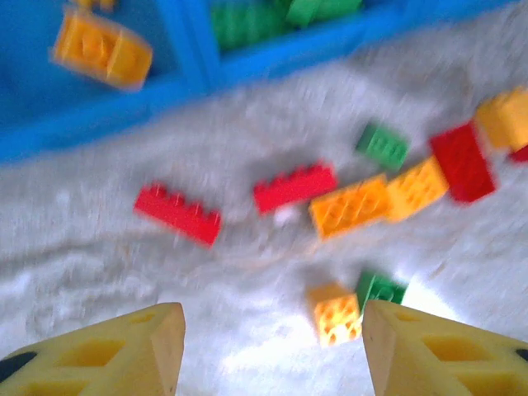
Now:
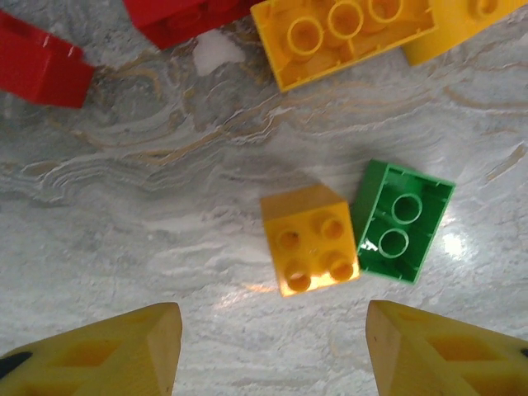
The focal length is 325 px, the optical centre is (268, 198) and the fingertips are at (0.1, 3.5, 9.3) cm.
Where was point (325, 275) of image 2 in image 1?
[344, 336]
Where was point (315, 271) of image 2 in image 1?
[338, 332]
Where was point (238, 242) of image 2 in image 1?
[292, 315]
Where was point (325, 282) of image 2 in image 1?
[344, 340]
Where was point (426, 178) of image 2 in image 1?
[393, 282]
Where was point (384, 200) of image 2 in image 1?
[373, 292]
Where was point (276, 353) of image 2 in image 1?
[310, 383]
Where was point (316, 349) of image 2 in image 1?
[334, 380]
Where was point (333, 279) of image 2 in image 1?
[348, 338]
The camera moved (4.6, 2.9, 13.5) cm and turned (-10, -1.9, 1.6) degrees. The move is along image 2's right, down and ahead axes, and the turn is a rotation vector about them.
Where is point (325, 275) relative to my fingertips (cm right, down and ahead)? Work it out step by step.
Match in image 1: (344, 336)
Lens distortion: small
Corrected for the turn = (344, 336) rotated by (10, 1.9, -1.6) degrees = (354, 272)
Disparity in x = 354 - 325 = 29 px
Pixels from centre = 354 - 268 = 86 px
Depth = (focal length * move right - pixels from centre * move ahead) / disparity = (325 * 4.6 - 86 * 13.5) / 29 = (1495 - 1161) / 29 = 334 / 29 = 11.5 cm
Right of the camera = (x - centre x) * depth / focal length = (325 - 268) * 11.5 / 325 = 2.0 cm
Down from the camera = (y - centre y) * depth / focal length = (275 - 198) * 11.5 / 325 = 2.7 cm
Offset = (right, down, depth) - fingertips = (2.0, 2.7, 11.5) - (0.1, 3.5, 9.3) = (1.9, -0.8, 2.2) cm
Between the fingers? no
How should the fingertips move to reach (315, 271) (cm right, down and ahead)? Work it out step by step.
Match in image 1: (338, 332)
Lens distortion: small
Corrected for the turn = (338, 332) rotated by (10, 1.9, -1.6) degrees = (348, 268)
Disparity in x = 348 - 315 = 33 px
Pixels from centre = 348 - 268 = 80 px
Depth = (focal length * move right - pixels from centre * move ahead) / disparity = (325 * 4.6 - 80 * 13.5) / 33 = (1495 - 1080) / 33 = 415 / 33 = 12.6 cm
Right of the camera = (x - centre x) * depth / focal length = (315 - 268) * 12.6 / 325 = 1.8 cm
Down from the camera = (y - centre y) * depth / focal length = (271 - 198) * 12.6 / 325 = 2.8 cm
Offset = (right, down, depth) - fingertips = (1.8, 2.8, 12.6) - (0.1, 3.5, 9.3) = (1.7, -0.7, 3.3) cm
Between the fingers? no
